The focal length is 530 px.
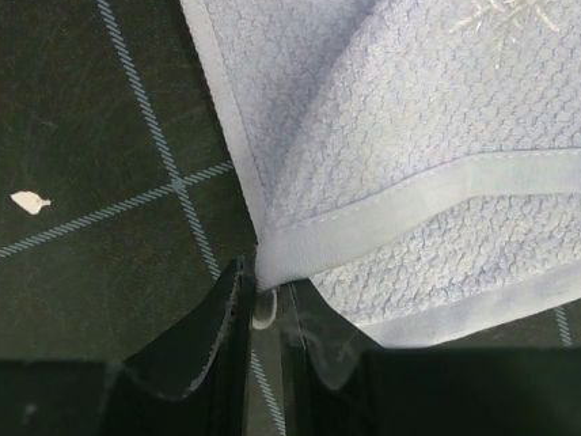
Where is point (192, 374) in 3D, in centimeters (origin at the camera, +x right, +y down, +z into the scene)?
(-1.4, 2.2, 7.5)

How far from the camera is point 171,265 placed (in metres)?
0.173

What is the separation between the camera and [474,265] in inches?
6.85

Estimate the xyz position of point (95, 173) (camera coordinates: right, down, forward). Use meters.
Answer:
(-0.061, -0.014, 0.164)

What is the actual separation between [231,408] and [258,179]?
98 millimetres

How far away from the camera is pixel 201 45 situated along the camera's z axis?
0.512ft

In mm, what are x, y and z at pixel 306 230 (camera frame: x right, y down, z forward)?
(4, 3, 154)

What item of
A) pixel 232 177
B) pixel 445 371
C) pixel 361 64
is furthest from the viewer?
pixel 232 177

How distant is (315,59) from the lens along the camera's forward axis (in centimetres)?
15.7

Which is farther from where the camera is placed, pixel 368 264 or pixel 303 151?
pixel 368 264

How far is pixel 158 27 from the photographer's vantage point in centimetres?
15.5

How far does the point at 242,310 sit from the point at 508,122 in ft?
0.337

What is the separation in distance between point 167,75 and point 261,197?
0.047 metres

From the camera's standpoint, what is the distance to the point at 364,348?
0.089m

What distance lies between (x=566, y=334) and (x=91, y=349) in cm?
16.3

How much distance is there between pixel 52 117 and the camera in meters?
0.160

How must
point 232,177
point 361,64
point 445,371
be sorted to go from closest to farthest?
1. point 445,371
2. point 361,64
3. point 232,177

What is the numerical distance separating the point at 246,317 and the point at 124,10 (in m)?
0.101

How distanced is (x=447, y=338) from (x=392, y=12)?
0.104m

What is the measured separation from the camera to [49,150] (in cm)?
16.2

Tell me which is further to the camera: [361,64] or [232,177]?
[232,177]

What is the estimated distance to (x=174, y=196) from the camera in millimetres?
167

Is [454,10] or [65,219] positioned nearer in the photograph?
[454,10]
